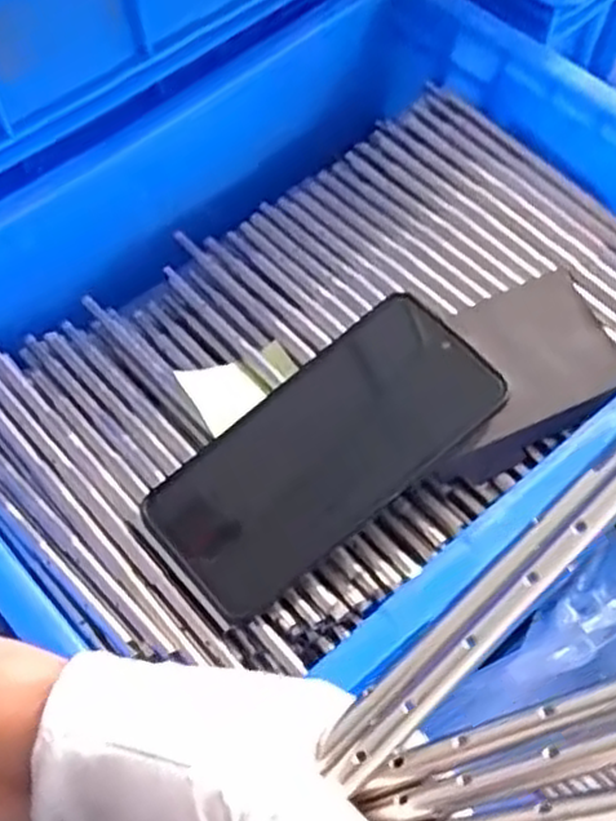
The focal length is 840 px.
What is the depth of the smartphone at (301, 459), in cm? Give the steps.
Opposite edges: (183, 571), (461, 338)
Physical span parallel to the image plane ≈ 16.5 cm
Span in the image = √((461 − 183)² + (571 − 338)²) = 363 px
Depth = focal length × physical span ÷ span in the image = 840 × 16.5 ÷ 363 = 38.2 cm
